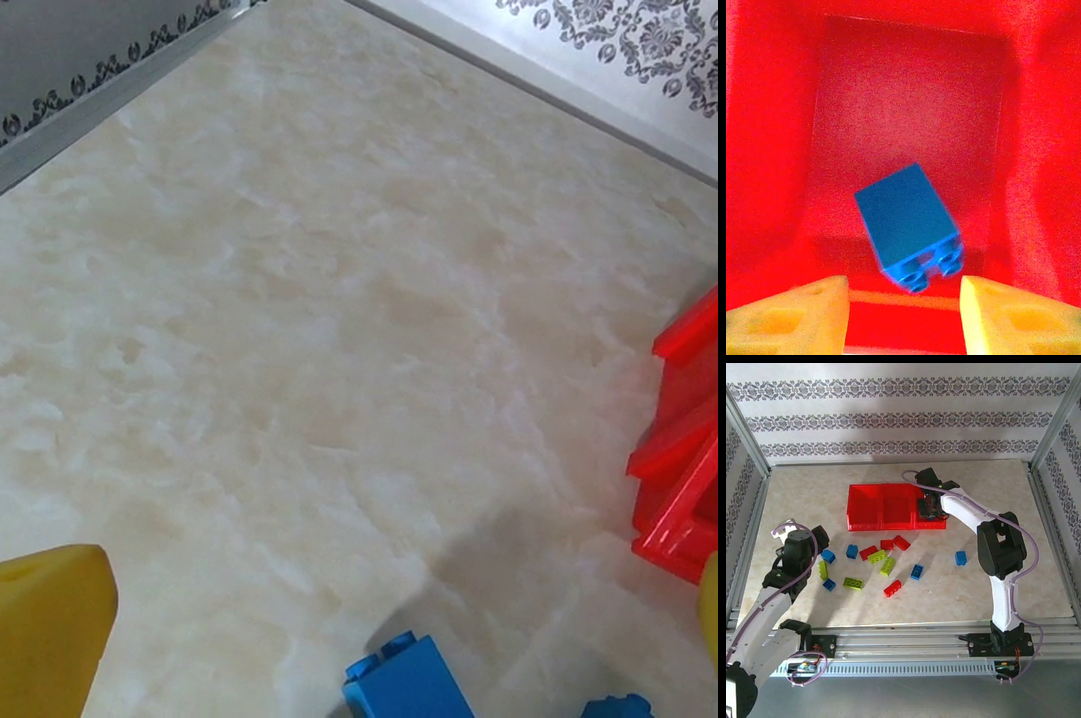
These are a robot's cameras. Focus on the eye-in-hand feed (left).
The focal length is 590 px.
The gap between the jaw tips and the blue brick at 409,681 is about 13.6 centimetres.
